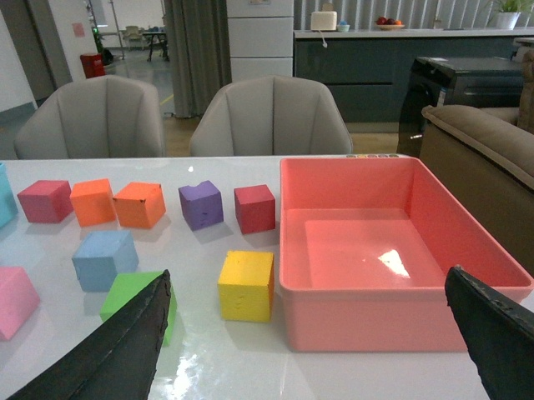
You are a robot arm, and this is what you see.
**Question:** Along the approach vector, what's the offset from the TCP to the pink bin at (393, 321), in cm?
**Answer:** 15.7 cm

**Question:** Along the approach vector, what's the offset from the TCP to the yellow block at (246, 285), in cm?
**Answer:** 20.5 cm

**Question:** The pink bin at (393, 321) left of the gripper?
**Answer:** No

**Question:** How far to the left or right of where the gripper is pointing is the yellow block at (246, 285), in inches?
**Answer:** Left: 1.3 in

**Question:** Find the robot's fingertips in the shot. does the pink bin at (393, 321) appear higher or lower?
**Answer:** Lower

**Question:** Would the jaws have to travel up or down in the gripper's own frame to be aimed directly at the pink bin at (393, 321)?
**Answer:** Down

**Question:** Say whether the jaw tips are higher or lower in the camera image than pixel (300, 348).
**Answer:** Higher

